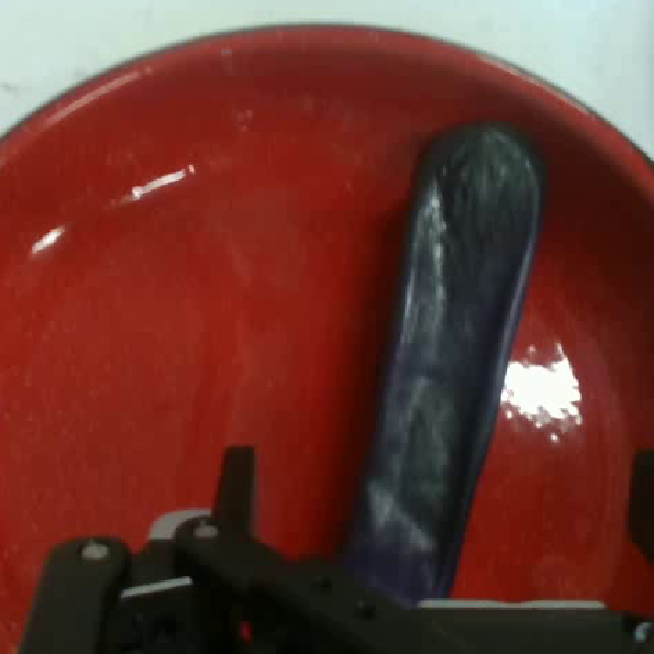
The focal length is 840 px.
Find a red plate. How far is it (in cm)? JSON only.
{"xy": [132, 376], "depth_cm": 26.0}
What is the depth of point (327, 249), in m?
0.270
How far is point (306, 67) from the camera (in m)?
0.264
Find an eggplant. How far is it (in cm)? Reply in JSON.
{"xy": [458, 335], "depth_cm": 21.6}
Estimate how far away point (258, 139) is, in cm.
27.6
